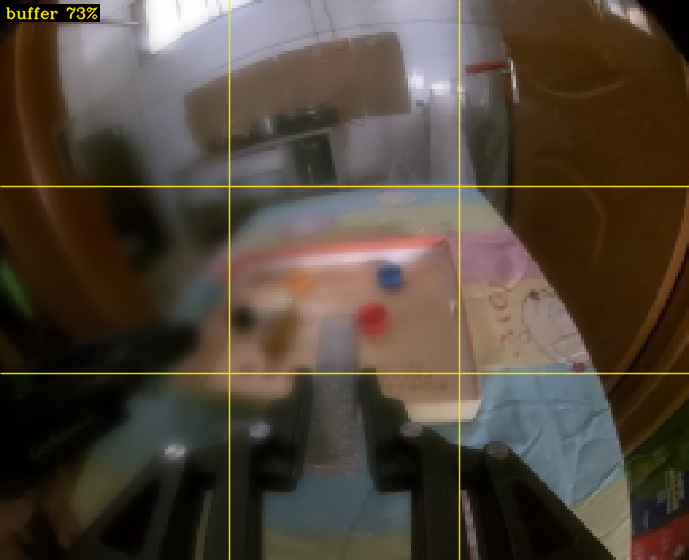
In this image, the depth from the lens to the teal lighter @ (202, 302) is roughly 15 cm.
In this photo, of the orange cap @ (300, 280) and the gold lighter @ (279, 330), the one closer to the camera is the gold lighter.
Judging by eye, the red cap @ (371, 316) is 27 cm from the camera.
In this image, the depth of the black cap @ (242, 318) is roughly 31 cm.
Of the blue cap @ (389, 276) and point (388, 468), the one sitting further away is the blue cap @ (389, 276).
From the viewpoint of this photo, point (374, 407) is 9 cm away.
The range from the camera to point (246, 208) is 204 cm.
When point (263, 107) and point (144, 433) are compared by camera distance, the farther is point (263, 107).
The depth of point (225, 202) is 184 cm.
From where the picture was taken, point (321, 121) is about 145 cm away.
